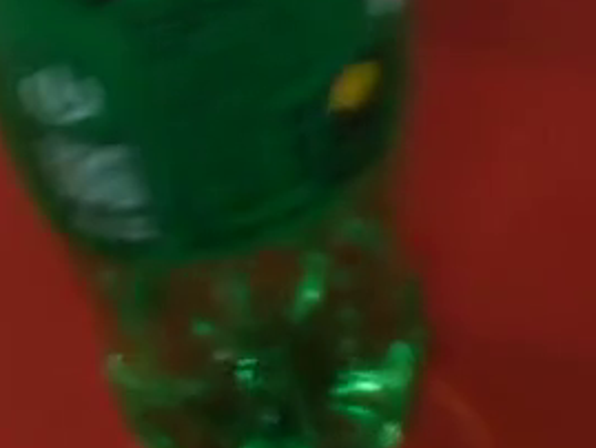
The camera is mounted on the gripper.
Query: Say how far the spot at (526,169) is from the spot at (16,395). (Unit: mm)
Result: 125
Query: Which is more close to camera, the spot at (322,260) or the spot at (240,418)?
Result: spot at (322,260)
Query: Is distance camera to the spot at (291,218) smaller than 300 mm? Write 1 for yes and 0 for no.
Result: 1
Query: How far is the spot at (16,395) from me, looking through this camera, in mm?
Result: 291
